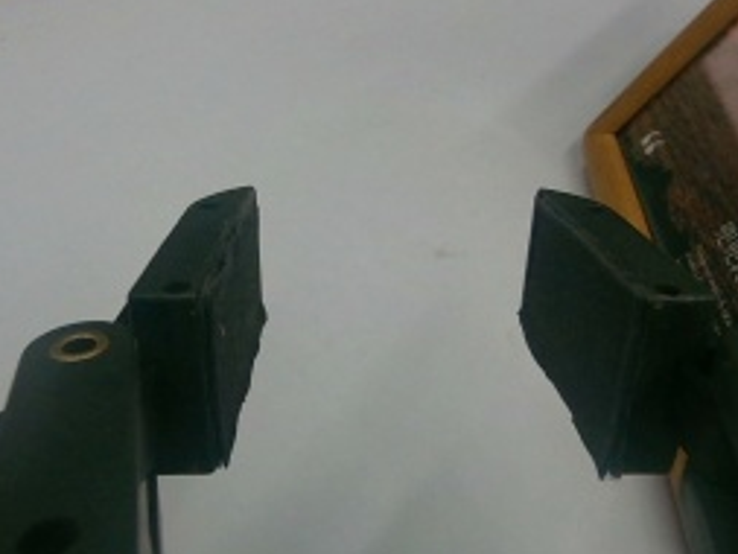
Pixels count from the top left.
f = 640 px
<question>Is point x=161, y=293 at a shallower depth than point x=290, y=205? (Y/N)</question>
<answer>Y</answer>
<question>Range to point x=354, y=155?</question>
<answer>0.267 metres</answer>
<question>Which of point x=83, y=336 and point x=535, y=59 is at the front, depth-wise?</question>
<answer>point x=83, y=336</answer>
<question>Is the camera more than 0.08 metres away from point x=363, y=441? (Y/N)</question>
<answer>Y</answer>
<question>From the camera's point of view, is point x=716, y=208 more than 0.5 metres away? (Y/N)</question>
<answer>N</answer>
